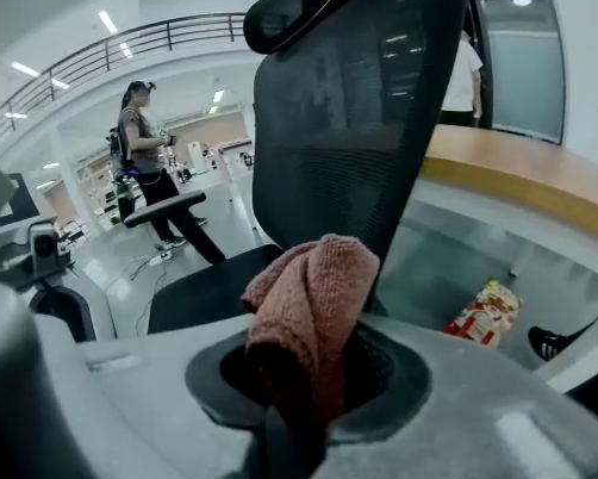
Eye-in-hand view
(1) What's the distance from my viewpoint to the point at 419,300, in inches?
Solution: 30.4 in
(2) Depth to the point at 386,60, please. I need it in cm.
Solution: 10.4 cm
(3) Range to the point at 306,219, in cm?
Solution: 28.4 cm
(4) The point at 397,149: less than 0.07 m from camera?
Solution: no
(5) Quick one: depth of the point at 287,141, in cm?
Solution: 28.8 cm
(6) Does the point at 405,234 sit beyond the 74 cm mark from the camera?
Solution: yes
